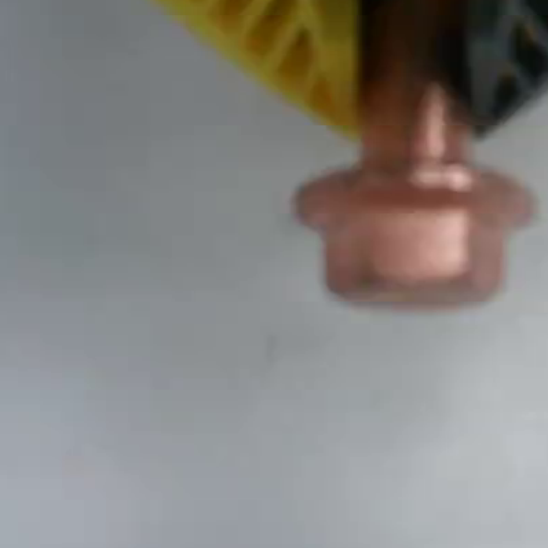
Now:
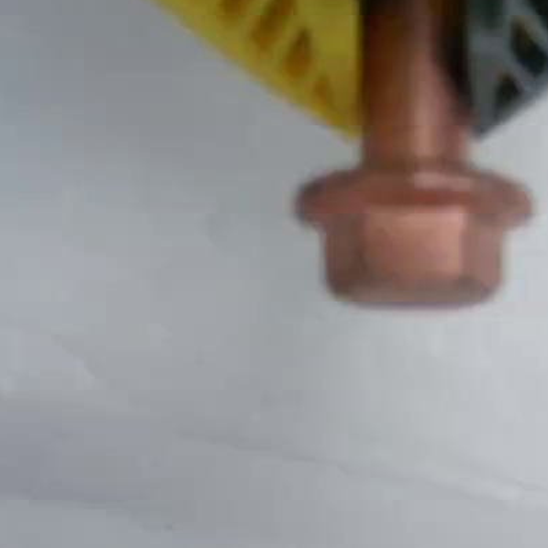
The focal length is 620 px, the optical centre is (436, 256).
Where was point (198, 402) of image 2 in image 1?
out of view
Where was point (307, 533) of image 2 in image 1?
[146, 471]
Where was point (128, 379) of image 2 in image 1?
out of view
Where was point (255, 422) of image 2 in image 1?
[50, 365]
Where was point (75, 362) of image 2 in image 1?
out of view
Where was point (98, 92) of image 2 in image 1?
out of view
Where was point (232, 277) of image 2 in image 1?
out of view
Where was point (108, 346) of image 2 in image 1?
out of view
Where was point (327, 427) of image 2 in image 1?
[137, 347]
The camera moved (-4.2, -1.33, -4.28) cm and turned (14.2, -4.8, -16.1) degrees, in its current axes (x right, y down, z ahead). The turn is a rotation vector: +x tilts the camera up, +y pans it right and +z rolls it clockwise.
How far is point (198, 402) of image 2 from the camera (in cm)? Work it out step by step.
Same point in image 1: out of view, so can't triangulate
Estimated depth: about 22.3 cm
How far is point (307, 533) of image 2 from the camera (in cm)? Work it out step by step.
Same point in image 1: (146, 471)
Lens distortion: small
With the camera's turn undone = (146, 471) rotated by (-14.2, 4.8, 16.1) degrees = (107, 554)
Disparity in x = 107 - 307 = -200 px
Pixels from centre = 107 - 436 = -329 px
Depth = (focal length * move right - pixels from centre * move ahead) / disparity = (620 * (-4.2) - (-329) * (-4.28)) / (-200) = (-2604 - 1408.12) / (-200) = -4012.12 / (-200) = 20.1 cm
